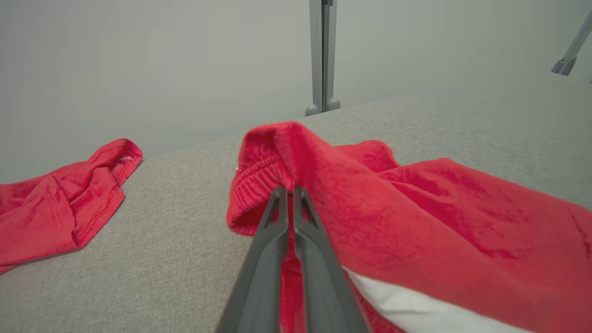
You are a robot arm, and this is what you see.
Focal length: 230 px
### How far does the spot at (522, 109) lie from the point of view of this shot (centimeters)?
30.2

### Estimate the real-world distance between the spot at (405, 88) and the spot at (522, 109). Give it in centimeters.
43.5

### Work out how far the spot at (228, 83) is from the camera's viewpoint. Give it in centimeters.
53.8

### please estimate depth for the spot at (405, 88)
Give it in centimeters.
70.7

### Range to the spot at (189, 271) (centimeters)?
17.3

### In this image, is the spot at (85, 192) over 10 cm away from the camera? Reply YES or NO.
YES

